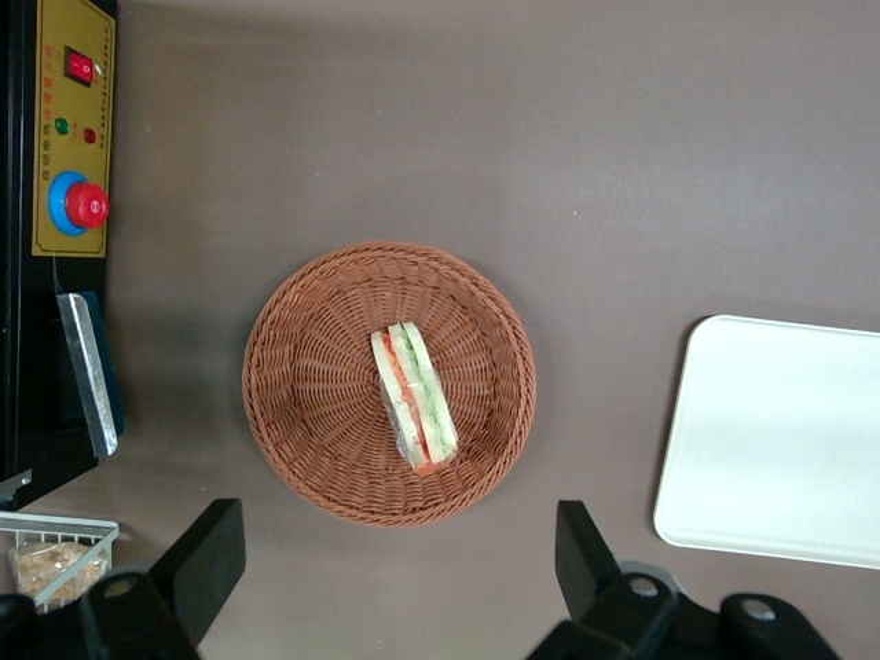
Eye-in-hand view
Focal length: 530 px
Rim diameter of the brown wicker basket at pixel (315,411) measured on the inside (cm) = 27.2
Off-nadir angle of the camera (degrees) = 9
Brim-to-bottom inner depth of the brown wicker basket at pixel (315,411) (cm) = 4.4
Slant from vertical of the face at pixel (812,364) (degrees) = 89
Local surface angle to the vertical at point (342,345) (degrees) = 87
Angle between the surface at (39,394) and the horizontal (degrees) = 88
